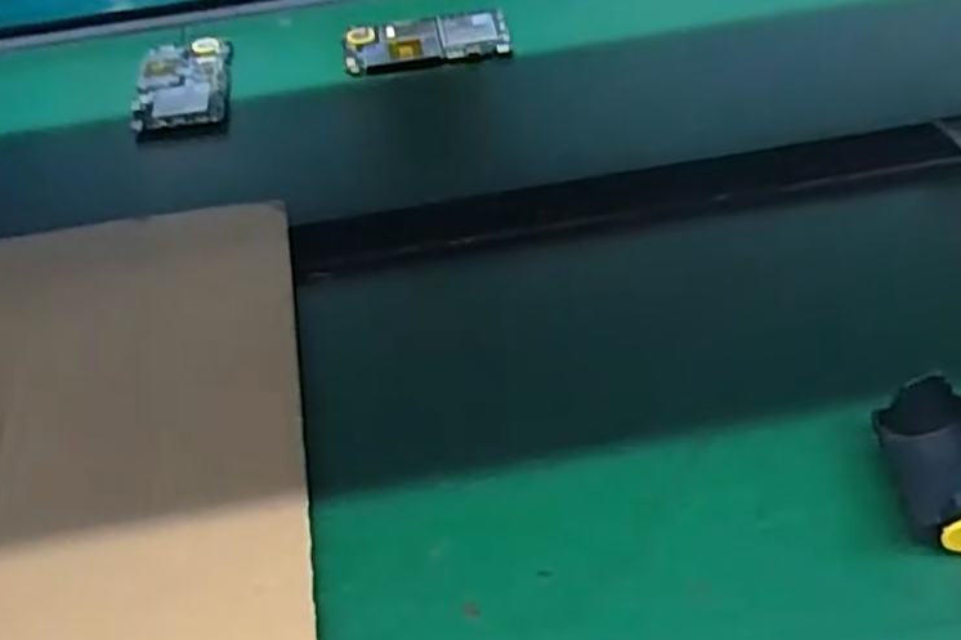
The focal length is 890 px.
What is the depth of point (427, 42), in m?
0.667
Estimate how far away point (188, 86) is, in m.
0.646
